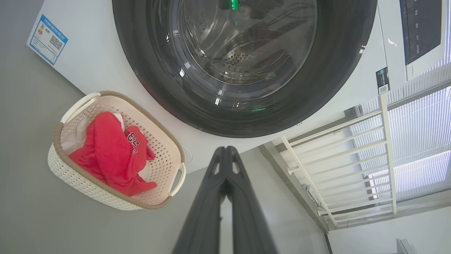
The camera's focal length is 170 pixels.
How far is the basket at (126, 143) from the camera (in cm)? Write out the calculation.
Real size ≈ 25.2 cm
Edge pixels: (91, 197), (147, 113)
Apparent size = √((147 - 91)² + (197 - 113)²) = 101 px
Depth = focal length · real size / apparent size = 170 · 25.2 / 101 = 42.4 cm
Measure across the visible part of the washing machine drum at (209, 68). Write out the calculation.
Real size ≈ 47.1 cm
Edge pixels: (132, 68), (353, 68)
Apparent size = 353 - 132 = 221 px
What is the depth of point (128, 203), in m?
0.391
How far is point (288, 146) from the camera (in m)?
1.856
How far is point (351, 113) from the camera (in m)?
1.562
